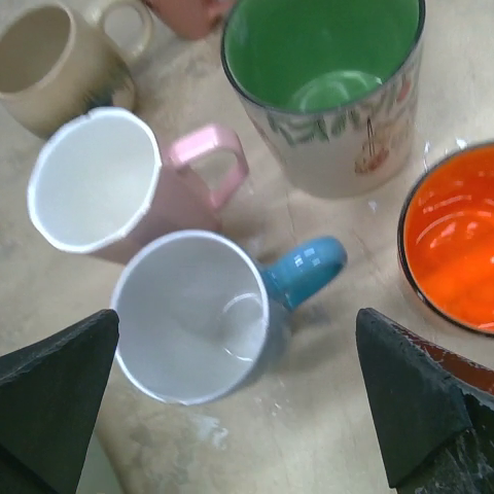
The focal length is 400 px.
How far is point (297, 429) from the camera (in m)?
0.258
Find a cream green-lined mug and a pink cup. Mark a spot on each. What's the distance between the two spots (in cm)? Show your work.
Cream green-lined mug: pixel (322, 72), depth ≈ 29.9 cm
Pink cup: pixel (105, 195), depth ≈ 26.3 cm
Offset across the image ≈ 17.8 cm
Depth offset = 29.9 − 26.3 = 3.6 cm
Distance = √(offset across the image² + depth offset²) = √(17.8² + 3.6²) = 18.2 cm
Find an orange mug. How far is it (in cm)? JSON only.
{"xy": [490, 234], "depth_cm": 24.1}
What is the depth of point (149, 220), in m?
0.206
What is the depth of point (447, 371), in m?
0.086
